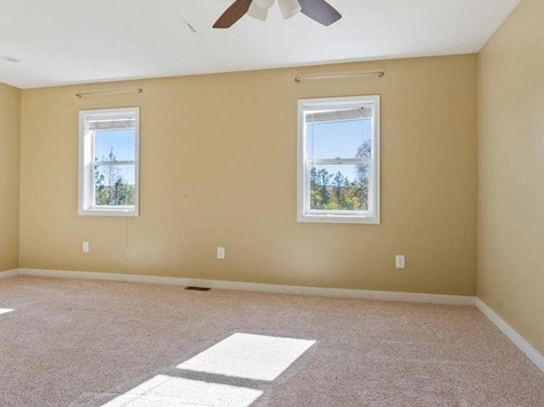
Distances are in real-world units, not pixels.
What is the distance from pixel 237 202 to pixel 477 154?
8.01 feet

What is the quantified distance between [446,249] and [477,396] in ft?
6.24

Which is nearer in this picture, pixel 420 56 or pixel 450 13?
pixel 450 13

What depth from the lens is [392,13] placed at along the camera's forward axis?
2837 mm

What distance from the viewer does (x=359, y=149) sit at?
13.2 feet

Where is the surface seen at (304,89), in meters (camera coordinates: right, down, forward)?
(0.34, -1.21, 4.07)

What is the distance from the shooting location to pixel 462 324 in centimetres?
321

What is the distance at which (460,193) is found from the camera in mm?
3745

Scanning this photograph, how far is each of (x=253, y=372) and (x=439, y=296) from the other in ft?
7.44

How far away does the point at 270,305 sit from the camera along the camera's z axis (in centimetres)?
371

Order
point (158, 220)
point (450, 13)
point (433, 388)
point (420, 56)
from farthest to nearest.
point (158, 220)
point (420, 56)
point (450, 13)
point (433, 388)

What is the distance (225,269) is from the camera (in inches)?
171

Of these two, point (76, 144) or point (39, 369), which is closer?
point (39, 369)

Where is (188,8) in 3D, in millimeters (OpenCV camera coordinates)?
(-615, -1435, 2779)

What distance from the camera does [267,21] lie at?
2.95 meters

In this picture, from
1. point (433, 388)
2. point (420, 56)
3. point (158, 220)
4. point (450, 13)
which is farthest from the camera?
point (158, 220)

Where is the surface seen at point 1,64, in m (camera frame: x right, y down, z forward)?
(-2.84, -1.46, 3.96)

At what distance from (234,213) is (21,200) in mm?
2924

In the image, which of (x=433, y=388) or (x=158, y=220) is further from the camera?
(x=158, y=220)

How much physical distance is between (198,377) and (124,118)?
3.48m

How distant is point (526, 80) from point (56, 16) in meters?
3.41

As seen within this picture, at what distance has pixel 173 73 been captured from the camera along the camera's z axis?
14.2 ft

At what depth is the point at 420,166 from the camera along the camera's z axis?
3817mm
